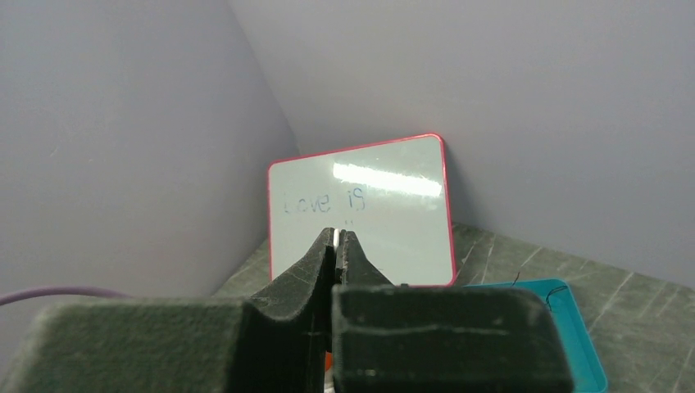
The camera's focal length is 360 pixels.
Q: the spot at (238, 70) vs the spot at (85, 81), which is further away
A: the spot at (238, 70)
Q: the spot at (255, 175) vs the spot at (456, 278), which is further away
A: the spot at (255, 175)
Q: Does the spot at (100, 40) lie beyond 1 meter of the camera?
A: no
Q: i need the depth for the spot at (591, 236)
Answer in meters.
A: about 0.63 meters
Q: Tell me the distance from the viewpoint to the spot at (111, 245). Answer in meters.
A: about 0.68 meters
